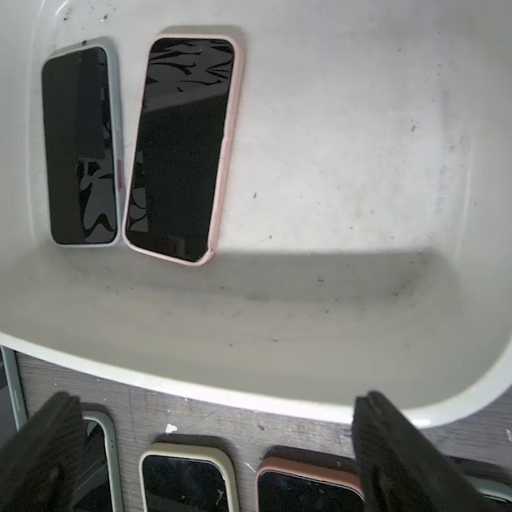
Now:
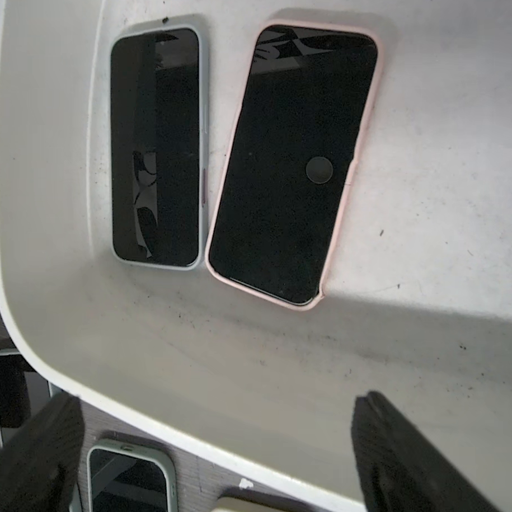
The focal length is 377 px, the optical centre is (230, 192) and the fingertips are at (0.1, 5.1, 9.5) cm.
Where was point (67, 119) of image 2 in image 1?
[6, 129]
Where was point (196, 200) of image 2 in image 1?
[113, 186]
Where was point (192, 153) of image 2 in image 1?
[108, 149]
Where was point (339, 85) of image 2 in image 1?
[212, 83]
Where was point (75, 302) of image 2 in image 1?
[20, 283]
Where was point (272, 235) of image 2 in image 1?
[171, 206]
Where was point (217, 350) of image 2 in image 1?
[136, 308]
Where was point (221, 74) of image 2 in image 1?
[126, 82]
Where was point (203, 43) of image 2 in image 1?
[111, 58]
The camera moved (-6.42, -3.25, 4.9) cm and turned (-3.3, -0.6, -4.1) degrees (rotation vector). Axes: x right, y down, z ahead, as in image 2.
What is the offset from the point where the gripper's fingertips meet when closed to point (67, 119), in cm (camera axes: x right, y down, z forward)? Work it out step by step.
In image 1: (6, 129)
Lens distortion: small
With the camera's turn undone = (6, 129) rotated by (3.3, 0.6, 4.1) degrees = (14, 91)
Parallax in x = 14 - 67 = -53 px
Pixels from centre = 14 - 230 = -216 px
Depth = (focal length * move right - pixels from centre * move ahead) / parallax = (377 * (-6.42) - (-216) * 4.9) / (-53) = (-2420.34 - (-1058.4)) / (-53) = -1361.94 / (-53) = 25.7 cm
Right of the camera: about -11.1 cm
Down from the camera: about -4.7 cm
From the fingertips = (right, down, depth) - fingertips = (-11.1, -4.7, 25.7) - (0.1, 5.1, 9.5) = (-11.2, -9.8, 16.2) cm
Between the fingers? no
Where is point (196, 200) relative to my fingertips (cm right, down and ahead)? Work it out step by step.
In image 1: (113, 186)
Lens distortion: small
With the camera's turn undone = (113, 186) rotated by (3.3, 0.6, 4.1) degrees = (118, 156)
Parallax in x = 118 - 196 = -78 px
Pixels from centre = 118 - 230 = -112 px
Depth = (focal length * move right - pixels from centre * move ahead) / parallax = (377 * (-6.42) - (-112) * 4.9) / (-78) = (-2420.34 - (-548.8)) / (-78) = -1871.54 / (-78) = 24.0 cm
Right of the camera = (x - centre x) * depth / focal length = (196 - 230) * 24.0 / 377 = -2.2 cm
Down from the camera = (y - centre y) * depth / focal length = (200 - 192) * 24.0 / 377 = 0.5 cm
From the fingertips = (right, down, depth) - fingertips = (-2.2, 0.5, 24.0) - (0.1, 5.1, 9.5) = (-2.3, -4.6, 14.5) cm
Between the fingers? no
